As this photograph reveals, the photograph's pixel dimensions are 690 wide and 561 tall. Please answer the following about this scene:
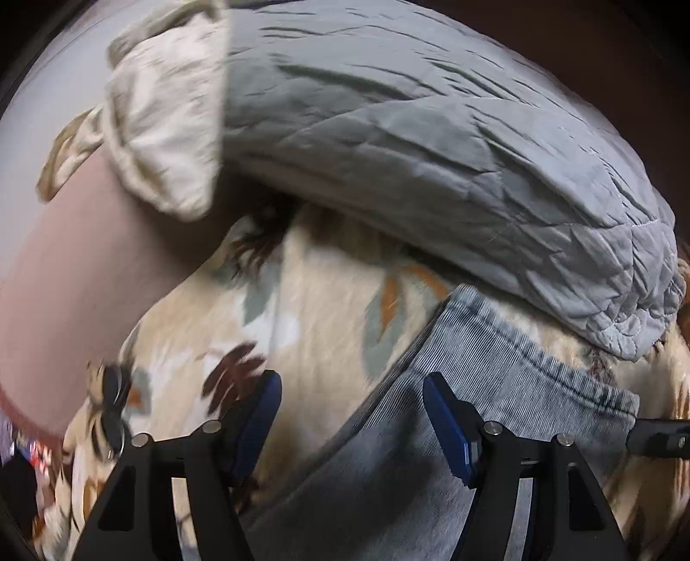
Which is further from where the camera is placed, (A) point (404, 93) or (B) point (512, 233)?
(B) point (512, 233)

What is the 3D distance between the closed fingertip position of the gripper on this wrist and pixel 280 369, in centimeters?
6.4

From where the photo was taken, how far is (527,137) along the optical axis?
0.10 metres

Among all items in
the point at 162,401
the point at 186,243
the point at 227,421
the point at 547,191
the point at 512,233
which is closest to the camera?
the point at 227,421

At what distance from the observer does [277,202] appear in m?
0.24

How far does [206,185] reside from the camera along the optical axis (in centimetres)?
13.2

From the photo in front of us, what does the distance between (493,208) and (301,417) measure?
0.571ft

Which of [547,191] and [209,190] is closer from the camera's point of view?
[547,191]

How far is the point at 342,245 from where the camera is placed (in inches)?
9.04

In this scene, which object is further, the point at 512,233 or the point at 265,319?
the point at 265,319

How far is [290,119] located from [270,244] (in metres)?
0.12

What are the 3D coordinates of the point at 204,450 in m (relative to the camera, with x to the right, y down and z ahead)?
(-0.044, 0.044, 0.062)

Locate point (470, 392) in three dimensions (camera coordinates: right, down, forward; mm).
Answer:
(70, 52, 136)

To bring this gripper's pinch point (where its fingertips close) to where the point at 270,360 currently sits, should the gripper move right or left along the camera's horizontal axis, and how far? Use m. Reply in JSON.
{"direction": "left", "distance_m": 0.055}

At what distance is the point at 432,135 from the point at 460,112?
0.02 meters

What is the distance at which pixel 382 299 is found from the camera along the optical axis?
19.6 cm

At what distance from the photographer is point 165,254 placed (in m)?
0.24

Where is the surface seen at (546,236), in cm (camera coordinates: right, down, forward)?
(11.7, -4.0, 12.1)

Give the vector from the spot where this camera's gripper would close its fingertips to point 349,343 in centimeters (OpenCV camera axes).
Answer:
(0.1, -0.7, 5.4)

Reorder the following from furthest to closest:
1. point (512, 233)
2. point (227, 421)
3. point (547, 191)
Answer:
point (512, 233) > point (547, 191) > point (227, 421)

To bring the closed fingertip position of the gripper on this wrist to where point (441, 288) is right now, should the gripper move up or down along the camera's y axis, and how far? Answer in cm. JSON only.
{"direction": "up", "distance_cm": 4.6}

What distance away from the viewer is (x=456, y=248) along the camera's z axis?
0.16 m

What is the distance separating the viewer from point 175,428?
168 mm

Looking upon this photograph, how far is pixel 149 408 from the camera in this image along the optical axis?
0.18m

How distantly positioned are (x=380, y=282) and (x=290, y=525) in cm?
17.9

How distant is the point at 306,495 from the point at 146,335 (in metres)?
0.22

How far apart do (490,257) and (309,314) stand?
0.445 ft
